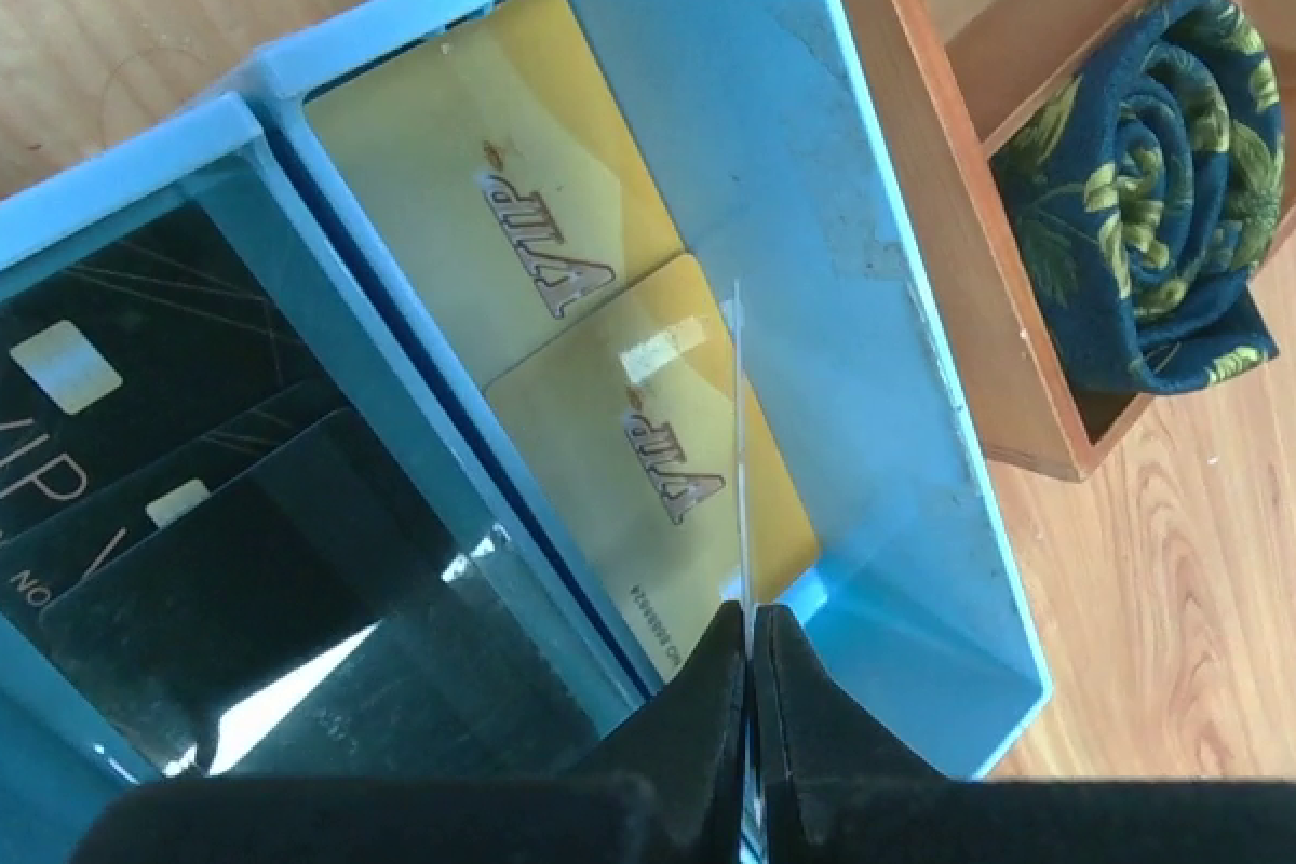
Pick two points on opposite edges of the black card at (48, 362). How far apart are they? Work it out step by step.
True span ~ 2.7 cm
Endpoints: (11, 296), (113, 479)
Apparent span = sqrt((113 - 11)**2 + (479 - 296)**2) = 210 px
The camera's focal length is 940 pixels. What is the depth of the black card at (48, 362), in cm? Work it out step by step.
Depth = focal length * true span / apparent span = 940 * 2.7 / 210 = 12.1 cm
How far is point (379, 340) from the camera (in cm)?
10.2
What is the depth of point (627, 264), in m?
0.183
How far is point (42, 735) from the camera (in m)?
0.147
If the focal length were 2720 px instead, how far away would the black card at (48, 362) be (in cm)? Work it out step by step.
Depth = focal length * true span / apparent span = 2720 * 2.7 / 210 = 35.0 cm
